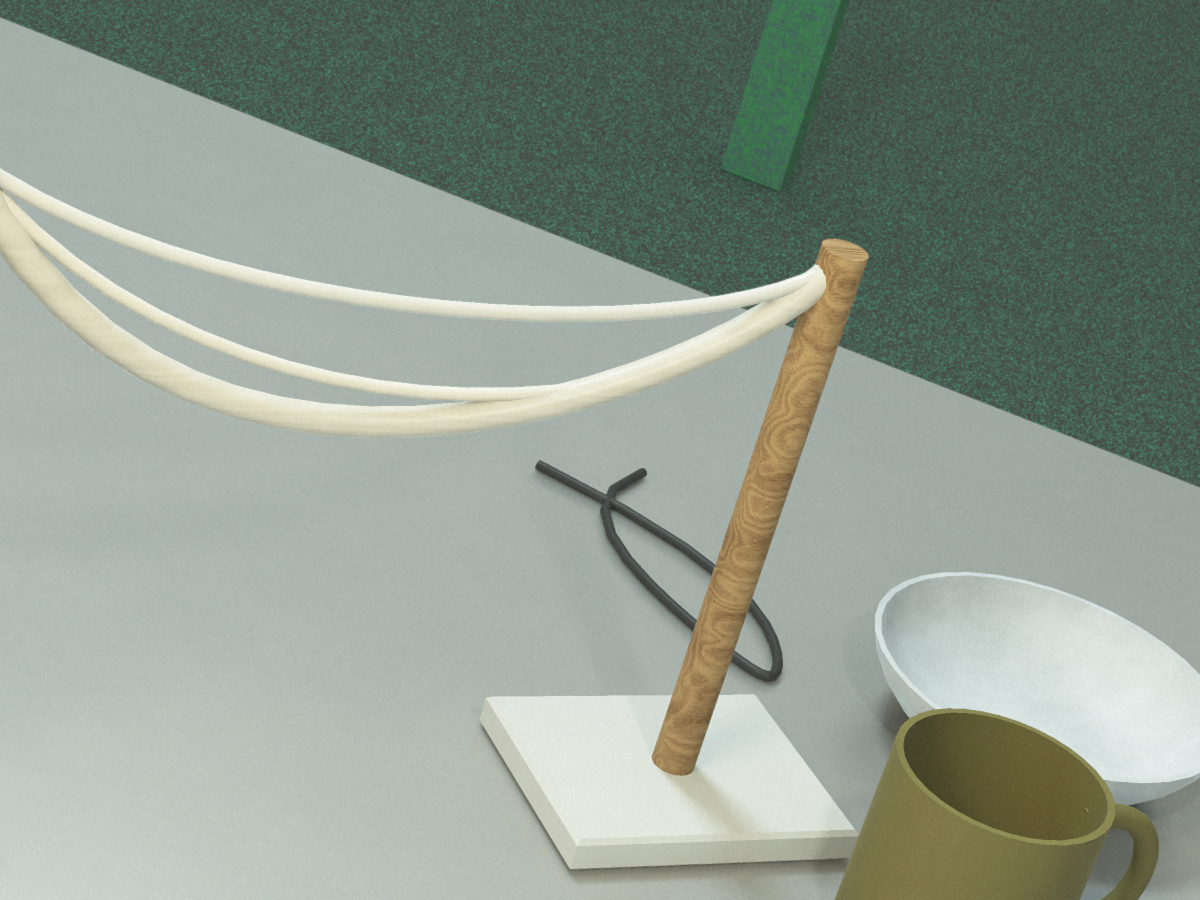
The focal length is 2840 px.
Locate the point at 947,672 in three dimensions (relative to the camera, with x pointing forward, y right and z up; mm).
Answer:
(1311, 160, -103)

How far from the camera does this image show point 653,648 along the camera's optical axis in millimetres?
1274

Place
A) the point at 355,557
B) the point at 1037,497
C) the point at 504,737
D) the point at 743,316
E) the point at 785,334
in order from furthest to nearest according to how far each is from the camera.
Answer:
the point at 785,334 → the point at 1037,497 → the point at 355,557 → the point at 504,737 → the point at 743,316

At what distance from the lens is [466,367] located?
58.14 inches

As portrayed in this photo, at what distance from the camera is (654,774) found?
1.154 metres

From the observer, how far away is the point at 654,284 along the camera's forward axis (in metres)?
1.641

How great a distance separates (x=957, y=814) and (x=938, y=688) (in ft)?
0.846

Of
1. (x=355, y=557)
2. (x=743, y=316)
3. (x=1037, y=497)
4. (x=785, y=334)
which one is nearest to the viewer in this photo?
(x=743, y=316)

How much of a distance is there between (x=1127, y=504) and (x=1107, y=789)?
478mm

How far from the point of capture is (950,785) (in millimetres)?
1129

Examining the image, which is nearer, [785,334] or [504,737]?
[504,737]

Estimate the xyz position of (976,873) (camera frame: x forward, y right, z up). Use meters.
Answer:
(1.049, 0.139, -0.156)

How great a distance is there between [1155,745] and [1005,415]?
35.6 centimetres

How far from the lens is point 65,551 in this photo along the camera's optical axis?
1212 millimetres

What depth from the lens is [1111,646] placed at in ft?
4.366

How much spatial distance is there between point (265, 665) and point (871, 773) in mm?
266

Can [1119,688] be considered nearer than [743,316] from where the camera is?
No

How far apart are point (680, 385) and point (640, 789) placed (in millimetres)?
424

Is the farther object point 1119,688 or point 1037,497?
point 1037,497

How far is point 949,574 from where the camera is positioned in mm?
1324

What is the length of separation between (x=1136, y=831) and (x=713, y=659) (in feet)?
0.584

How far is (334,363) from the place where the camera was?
1.440 m

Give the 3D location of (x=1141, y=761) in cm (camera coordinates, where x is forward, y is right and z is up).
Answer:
(128.3, 24.4, -14.1)
